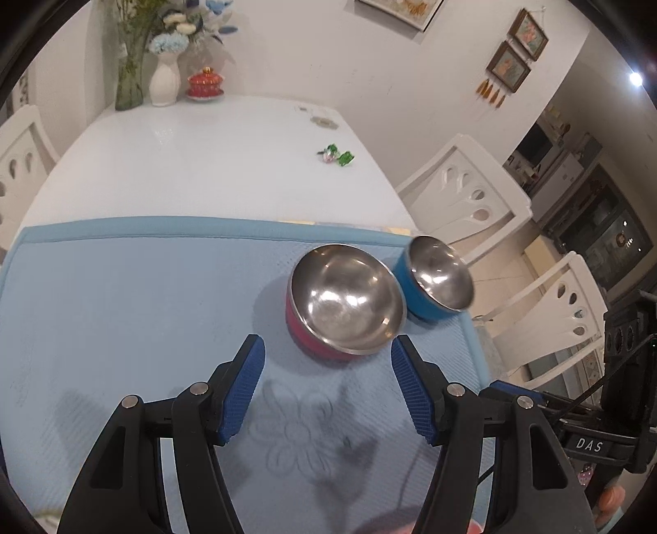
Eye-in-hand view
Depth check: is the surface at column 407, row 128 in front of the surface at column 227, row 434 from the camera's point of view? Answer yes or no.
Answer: no
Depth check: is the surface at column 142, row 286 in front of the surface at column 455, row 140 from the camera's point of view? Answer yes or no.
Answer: yes
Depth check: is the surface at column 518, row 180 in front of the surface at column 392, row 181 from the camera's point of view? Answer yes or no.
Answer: no
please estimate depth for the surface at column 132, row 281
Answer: approx. 22.0 centimetres
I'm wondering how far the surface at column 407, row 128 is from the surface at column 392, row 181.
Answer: approx. 28.6 centimetres
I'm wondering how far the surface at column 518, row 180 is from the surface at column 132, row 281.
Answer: approx. 487.7 centimetres
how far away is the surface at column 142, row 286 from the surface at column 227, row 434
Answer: approx. 23.4 centimetres
